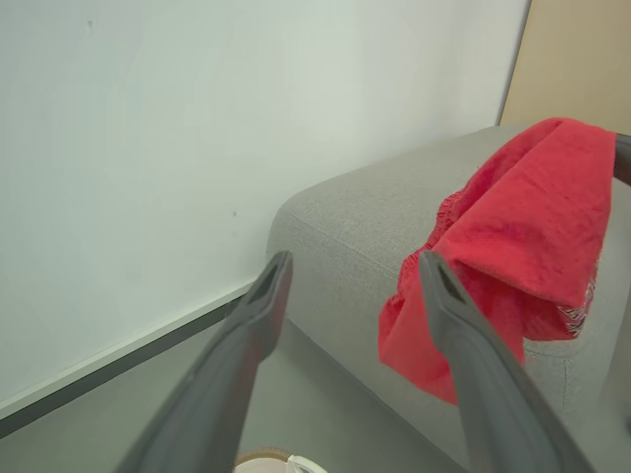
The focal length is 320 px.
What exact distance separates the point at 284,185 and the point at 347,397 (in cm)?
48.6

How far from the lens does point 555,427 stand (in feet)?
0.168

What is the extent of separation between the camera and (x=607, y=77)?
1.065m

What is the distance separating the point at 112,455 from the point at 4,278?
32.1 centimetres

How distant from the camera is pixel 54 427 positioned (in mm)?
562

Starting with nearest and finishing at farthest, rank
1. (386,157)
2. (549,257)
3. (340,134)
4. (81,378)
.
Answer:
(549,257) → (81,378) → (340,134) → (386,157)

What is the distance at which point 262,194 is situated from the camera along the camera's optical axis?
2.418ft

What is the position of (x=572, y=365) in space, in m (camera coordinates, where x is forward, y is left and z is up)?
(0.308, -0.284, -0.143)

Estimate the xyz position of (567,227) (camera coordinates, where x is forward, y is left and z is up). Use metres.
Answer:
(0.167, -0.146, 0.006)

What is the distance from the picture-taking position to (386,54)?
814mm

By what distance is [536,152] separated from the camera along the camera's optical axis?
19.1cm

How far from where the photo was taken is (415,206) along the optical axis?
52.8cm

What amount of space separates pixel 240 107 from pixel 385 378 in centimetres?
54.8

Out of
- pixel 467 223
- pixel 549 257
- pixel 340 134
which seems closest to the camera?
pixel 549 257

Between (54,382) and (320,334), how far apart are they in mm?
472

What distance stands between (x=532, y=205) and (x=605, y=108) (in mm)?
1457

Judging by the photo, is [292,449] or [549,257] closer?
[549,257]

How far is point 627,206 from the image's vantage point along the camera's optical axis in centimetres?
57.4

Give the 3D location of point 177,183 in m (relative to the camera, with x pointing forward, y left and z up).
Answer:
(0.607, 0.247, 0.096)

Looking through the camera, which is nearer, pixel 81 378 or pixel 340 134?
pixel 81 378

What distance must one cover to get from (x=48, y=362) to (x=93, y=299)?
0.130 metres

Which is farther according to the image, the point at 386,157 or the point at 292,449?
the point at 386,157

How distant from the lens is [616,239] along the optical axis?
1.540 ft
